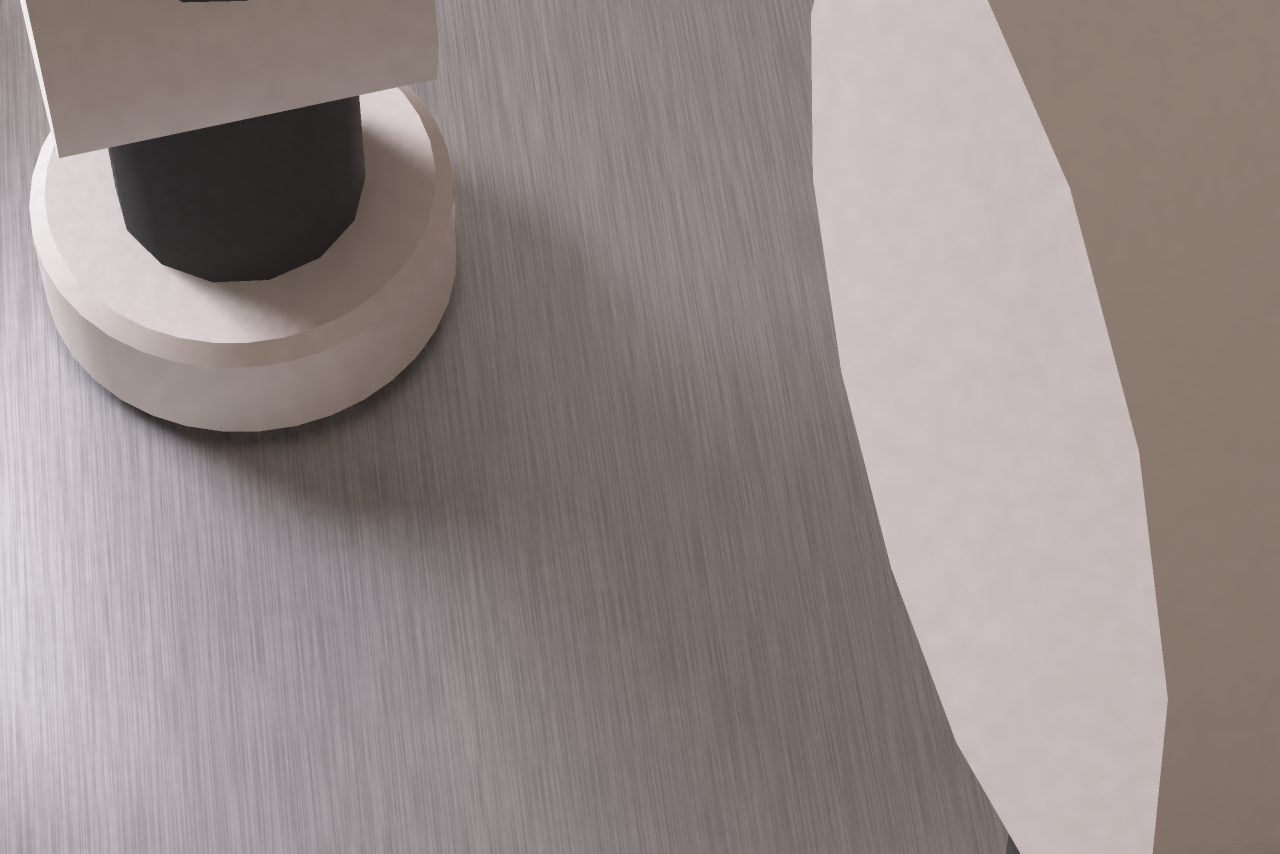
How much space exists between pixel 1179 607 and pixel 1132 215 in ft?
0.080

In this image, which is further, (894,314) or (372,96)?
(372,96)

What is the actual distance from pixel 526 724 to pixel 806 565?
0.248 feet

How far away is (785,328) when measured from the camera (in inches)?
32.00

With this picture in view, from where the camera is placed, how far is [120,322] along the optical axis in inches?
30.29

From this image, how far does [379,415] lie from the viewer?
0.797 m

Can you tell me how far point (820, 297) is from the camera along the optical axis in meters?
0.818

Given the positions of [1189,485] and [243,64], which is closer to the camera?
[1189,485]

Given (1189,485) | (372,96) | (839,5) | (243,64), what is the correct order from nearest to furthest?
(1189,485) → (839,5) → (243,64) → (372,96)

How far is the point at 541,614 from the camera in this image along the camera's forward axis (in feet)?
2.526

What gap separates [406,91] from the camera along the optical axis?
80.7 cm

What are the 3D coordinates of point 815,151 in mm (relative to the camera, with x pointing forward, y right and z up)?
(273, 14, 22)

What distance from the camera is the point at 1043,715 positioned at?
0.243m

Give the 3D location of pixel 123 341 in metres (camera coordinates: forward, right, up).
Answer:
(0.770, -0.117, 0.019)

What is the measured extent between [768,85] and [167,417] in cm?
17.6

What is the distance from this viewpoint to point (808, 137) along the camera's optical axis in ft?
2.768

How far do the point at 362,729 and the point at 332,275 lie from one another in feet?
0.342

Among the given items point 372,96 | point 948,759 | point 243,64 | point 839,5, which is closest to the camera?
point 839,5

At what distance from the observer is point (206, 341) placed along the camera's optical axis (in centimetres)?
76.6

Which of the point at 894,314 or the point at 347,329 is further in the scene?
the point at 347,329

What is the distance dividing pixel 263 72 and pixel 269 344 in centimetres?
8.6

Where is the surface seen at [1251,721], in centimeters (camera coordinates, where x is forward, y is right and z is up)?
(21.7, 3.9, -1.9)

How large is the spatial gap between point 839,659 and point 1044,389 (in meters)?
0.544
